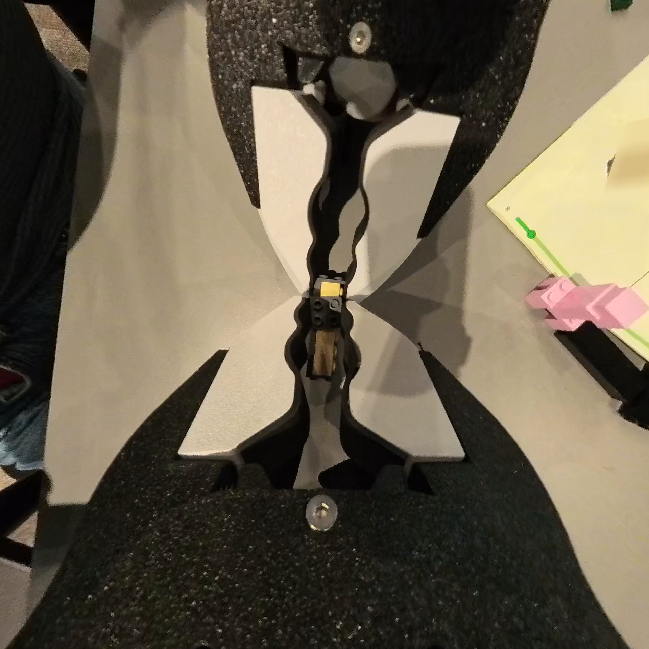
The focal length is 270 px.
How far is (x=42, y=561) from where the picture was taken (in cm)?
17.7

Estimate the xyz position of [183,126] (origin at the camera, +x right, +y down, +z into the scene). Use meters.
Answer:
(-0.083, -0.116, 0.160)

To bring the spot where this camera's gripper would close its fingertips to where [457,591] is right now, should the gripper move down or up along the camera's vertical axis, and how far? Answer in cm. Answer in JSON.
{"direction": "down", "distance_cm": 5.0}

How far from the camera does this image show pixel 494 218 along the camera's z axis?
151 millimetres

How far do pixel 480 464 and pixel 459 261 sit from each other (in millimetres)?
121

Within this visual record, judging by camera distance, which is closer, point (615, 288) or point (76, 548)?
point (76, 548)

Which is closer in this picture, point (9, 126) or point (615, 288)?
point (615, 288)

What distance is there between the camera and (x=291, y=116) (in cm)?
9.0

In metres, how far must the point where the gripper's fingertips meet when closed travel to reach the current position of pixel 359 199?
0.066

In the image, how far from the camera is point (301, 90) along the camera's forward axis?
94mm

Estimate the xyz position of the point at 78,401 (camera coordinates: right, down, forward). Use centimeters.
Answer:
(-15.4, 4.8, 17.1)

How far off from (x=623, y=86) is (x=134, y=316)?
0.985 feet

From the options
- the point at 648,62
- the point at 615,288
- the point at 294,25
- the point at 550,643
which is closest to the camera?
the point at 550,643

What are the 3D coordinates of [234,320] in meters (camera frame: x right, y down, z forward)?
(-0.054, -0.002, 0.163)

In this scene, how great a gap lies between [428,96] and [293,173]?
0.161ft

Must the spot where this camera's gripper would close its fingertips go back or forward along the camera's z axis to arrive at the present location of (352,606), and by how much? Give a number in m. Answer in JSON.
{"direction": "back", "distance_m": 0.104}

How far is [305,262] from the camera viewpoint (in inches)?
5.00

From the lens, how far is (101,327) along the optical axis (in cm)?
16.8

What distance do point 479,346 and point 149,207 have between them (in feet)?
0.688

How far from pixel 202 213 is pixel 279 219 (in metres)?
0.073

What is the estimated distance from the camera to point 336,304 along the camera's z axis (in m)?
0.138

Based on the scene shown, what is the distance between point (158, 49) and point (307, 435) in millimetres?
240

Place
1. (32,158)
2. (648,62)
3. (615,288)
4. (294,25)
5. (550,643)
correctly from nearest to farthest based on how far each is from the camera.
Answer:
(550,643)
(294,25)
(615,288)
(648,62)
(32,158)

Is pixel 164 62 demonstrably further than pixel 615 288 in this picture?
Yes

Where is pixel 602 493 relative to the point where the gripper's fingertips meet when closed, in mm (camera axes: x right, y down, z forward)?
(157, 105, 10)

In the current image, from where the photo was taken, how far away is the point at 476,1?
0.065 metres

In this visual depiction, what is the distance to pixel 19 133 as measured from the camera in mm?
160
